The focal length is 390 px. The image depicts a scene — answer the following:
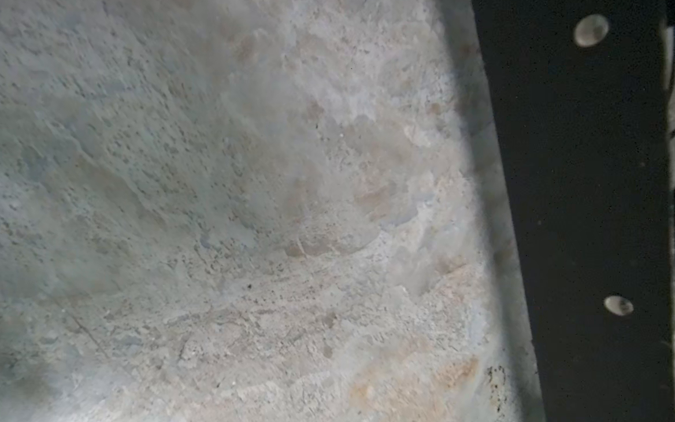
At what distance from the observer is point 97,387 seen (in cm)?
10.5

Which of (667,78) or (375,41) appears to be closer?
(667,78)

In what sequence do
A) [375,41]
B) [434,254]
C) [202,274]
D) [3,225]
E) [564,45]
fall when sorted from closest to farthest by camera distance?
1. [3,225]
2. [202,274]
3. [564,45]
4. [375,41]
5. [434,254]

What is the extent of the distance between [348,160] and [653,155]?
0.092m

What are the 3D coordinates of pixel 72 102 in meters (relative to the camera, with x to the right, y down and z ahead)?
(-0.076, -0.030, 0.103)

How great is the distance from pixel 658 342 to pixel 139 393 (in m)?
0.184

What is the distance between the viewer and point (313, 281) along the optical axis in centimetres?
15.9

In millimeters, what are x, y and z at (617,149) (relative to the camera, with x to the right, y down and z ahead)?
(86, -16, 154)

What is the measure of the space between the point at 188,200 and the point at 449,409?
17.7 cm

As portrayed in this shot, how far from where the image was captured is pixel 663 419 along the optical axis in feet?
0.569

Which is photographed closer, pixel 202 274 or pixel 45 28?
pixel 45 28

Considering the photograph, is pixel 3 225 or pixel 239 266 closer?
pixel 3 225

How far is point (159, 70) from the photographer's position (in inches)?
4.70

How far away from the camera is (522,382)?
10.21 inches

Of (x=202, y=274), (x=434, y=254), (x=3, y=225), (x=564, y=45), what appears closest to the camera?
(x=3, y=225)

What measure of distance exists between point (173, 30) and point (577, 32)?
12.5cm

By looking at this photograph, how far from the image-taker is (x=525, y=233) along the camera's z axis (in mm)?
187

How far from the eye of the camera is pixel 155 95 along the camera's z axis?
0.118m

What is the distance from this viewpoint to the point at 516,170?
0.181 metres

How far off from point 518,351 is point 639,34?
0.559 feet

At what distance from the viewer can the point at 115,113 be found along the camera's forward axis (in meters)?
0.110

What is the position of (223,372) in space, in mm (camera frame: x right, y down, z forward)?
(-42, 56, 133)

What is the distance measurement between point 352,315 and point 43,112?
13.4cm
